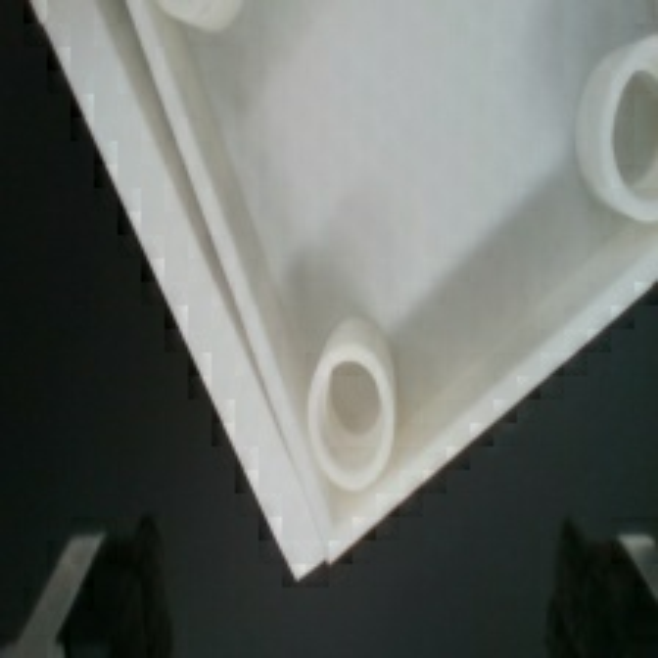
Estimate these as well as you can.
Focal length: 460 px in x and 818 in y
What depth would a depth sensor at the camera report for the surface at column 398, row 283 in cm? 19.1
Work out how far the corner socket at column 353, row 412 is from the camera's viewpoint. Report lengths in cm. 19.5
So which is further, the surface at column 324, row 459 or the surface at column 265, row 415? surface at column 265, row 415
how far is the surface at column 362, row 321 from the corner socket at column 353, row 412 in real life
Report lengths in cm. 2.2
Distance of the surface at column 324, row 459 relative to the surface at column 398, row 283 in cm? 5.1
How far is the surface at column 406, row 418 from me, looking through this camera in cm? 19.5
